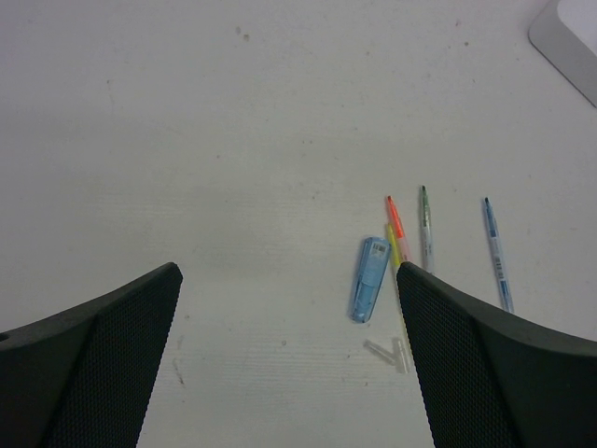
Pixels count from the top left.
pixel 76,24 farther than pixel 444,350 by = 24.3 centimetres.
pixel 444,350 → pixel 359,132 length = 31.8 centimetres.
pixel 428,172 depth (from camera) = 39.7 centimetres.
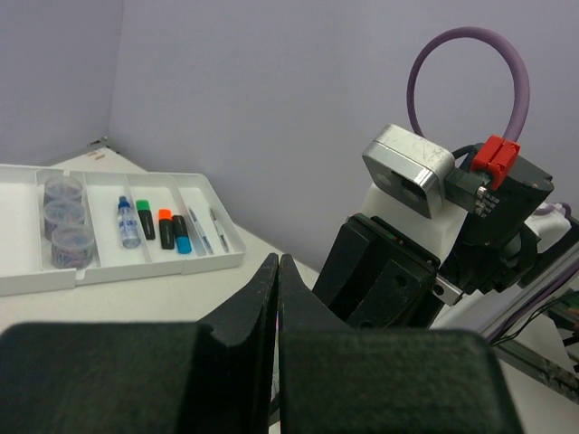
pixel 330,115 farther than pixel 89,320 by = 17.9 centimetres.
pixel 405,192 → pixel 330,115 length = 55.2 centimetres.
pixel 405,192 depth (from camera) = 18.3 centimetres.
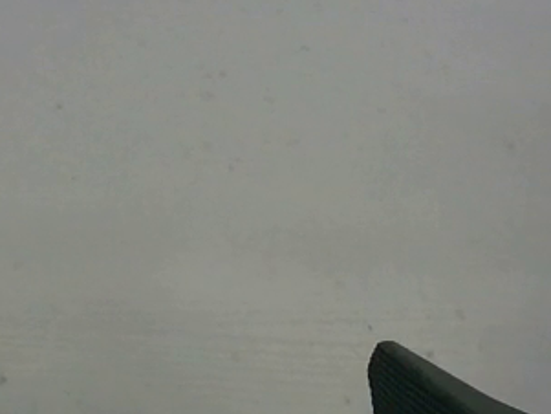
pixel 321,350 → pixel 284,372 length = 2.2 centimetres.
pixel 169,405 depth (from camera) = 34.5 centimetres.
